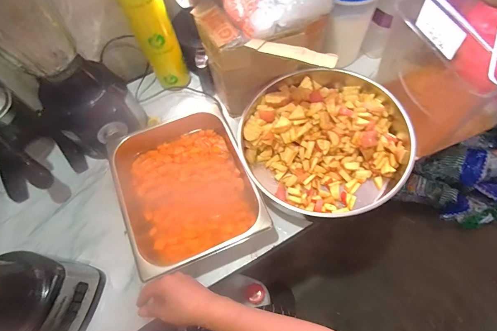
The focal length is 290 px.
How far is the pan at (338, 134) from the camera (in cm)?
66.6
